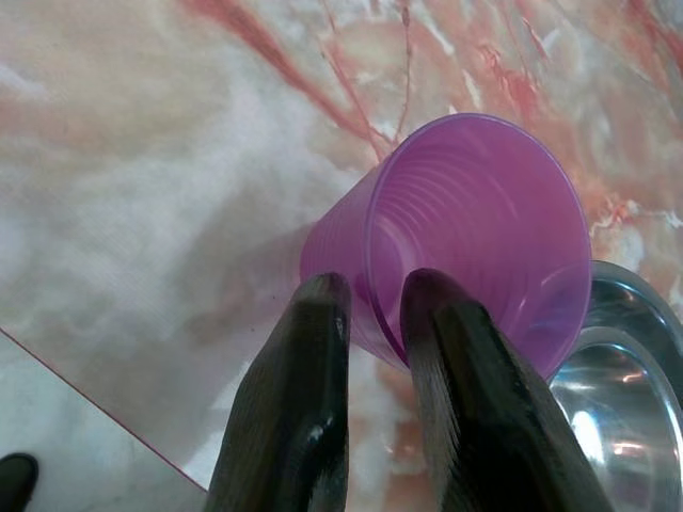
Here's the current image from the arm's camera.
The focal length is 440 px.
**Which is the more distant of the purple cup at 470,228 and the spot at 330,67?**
The spot at 330,67.

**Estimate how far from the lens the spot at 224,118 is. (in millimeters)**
Approx. 171 mm.

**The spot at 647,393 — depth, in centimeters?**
Approx. 22.1 cm.

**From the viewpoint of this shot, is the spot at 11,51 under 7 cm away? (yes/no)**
No.

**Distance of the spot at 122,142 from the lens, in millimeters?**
Approx. 150 mm.

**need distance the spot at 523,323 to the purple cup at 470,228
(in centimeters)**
Approx. 4.2 cm.

